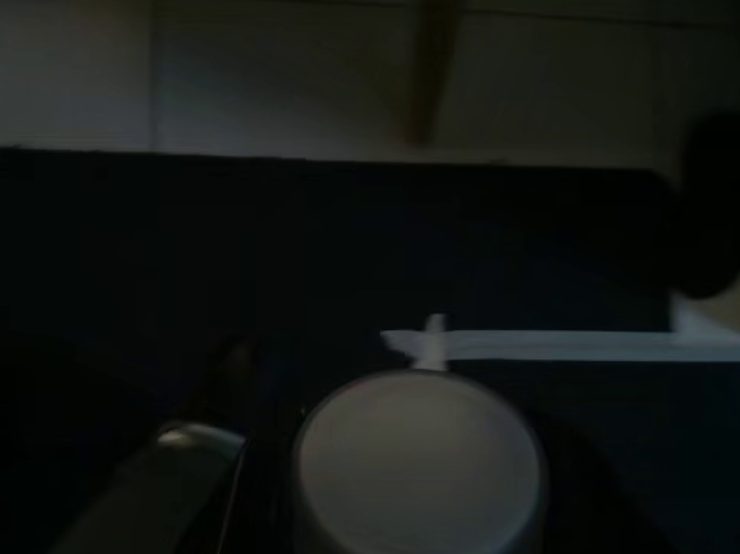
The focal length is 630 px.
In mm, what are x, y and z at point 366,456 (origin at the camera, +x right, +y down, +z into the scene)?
(0, 22, 75)

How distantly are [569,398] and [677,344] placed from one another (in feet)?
0.393

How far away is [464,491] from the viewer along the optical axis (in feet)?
0.234

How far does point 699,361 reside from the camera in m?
0.594

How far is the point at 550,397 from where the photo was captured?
567 mm

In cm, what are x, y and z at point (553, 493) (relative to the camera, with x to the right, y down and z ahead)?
(2.2, 2.6, 7.5)

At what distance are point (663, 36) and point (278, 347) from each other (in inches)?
19.21

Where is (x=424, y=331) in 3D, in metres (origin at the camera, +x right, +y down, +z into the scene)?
(0.047, 0.048, 0.556)

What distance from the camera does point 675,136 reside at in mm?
624

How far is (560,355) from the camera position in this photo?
574mm

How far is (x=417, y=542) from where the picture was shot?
2.63 inches

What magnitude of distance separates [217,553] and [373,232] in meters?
0.503

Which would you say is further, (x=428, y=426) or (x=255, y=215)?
(x=255, y=215)

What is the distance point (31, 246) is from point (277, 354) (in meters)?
0.225

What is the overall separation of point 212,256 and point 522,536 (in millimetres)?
499

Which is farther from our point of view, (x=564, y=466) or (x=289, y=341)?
(x=289, y=341)

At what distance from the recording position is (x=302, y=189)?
0.560 meters

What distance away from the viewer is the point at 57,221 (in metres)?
0.528

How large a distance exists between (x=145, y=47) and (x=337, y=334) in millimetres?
310

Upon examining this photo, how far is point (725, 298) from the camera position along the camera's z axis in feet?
1.991

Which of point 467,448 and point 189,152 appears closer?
point 467,448
